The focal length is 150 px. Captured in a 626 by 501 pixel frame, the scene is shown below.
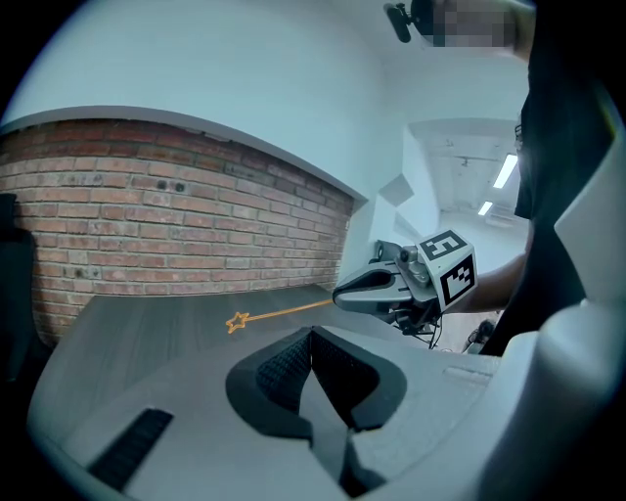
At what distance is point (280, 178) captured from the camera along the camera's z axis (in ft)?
2.192

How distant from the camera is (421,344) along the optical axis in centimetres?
46.2

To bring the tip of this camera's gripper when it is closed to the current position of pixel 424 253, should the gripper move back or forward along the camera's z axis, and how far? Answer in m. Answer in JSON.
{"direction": "forward", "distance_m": 0.061}

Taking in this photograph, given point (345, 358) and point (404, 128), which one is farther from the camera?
point (404, 128)

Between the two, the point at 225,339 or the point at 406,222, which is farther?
the point at 406,222

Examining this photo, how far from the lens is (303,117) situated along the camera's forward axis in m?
0.522

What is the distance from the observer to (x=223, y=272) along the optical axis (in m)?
0.590

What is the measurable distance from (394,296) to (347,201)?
37.91 inches

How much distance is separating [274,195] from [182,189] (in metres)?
0.392

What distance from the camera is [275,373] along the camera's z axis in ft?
0.216

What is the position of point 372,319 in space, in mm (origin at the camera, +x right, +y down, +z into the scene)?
(281, 334, 644)

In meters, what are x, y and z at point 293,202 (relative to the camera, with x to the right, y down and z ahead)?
(-0.102, -0.252, 0.748)

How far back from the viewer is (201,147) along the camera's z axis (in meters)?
0.413

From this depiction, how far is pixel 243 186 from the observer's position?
0.567 metres

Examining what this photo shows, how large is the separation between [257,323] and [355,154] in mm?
1008

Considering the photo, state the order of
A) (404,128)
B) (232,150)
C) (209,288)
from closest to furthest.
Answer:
(232,150) < (209,288) < (404,128)

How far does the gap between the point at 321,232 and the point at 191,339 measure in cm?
81.8

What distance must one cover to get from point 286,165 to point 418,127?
1118 millimetres

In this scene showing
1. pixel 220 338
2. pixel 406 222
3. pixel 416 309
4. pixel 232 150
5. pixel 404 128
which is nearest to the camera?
pixel 416 309

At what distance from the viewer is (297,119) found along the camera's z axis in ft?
1.669

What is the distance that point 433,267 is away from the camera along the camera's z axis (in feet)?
0.477

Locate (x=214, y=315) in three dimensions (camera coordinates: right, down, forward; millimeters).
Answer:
(-355, 236, 448)

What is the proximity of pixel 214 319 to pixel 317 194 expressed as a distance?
0.791 metres

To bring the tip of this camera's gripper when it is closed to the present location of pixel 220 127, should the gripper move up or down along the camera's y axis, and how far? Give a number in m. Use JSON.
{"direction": "up", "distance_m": 0.466}

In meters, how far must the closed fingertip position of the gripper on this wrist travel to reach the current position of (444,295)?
0.153

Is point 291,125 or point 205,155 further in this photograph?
point 291,125

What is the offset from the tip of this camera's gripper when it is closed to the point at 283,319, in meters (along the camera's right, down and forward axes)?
(-0.125, 0.216, 0.425)
